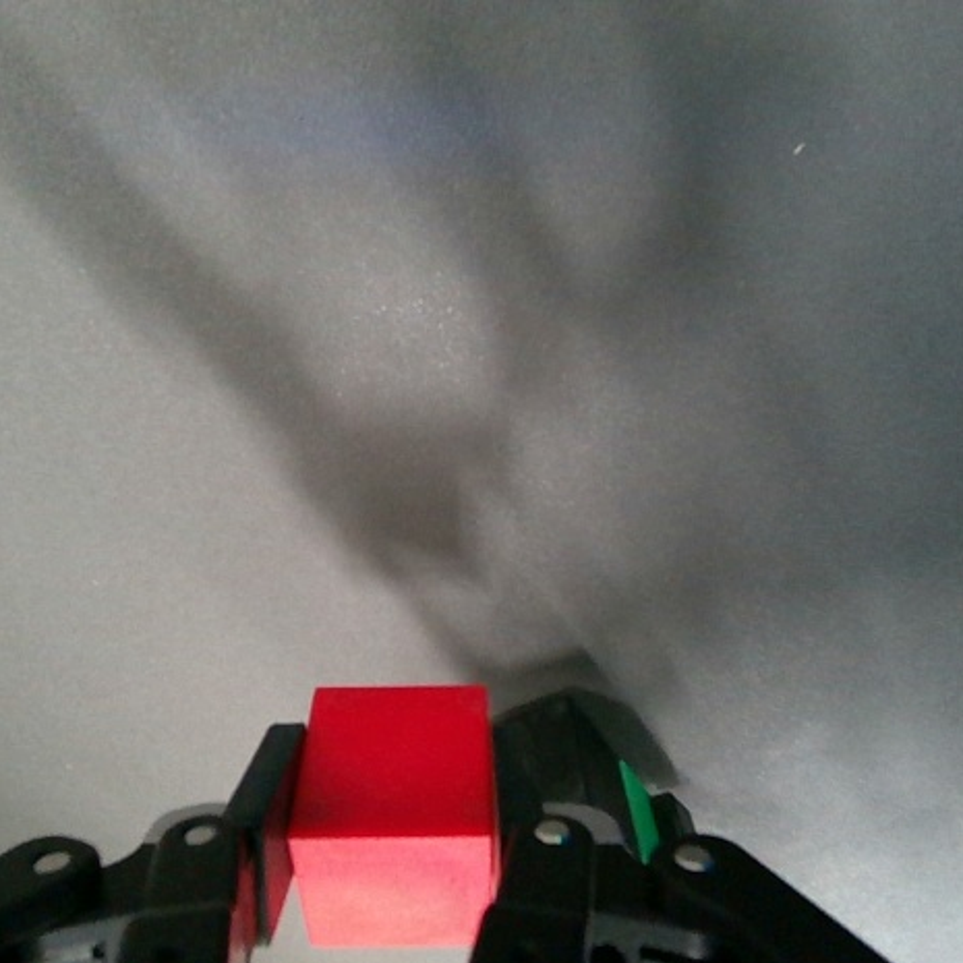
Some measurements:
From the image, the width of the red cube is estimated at 3.3cm.
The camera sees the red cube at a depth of 12.6cm.
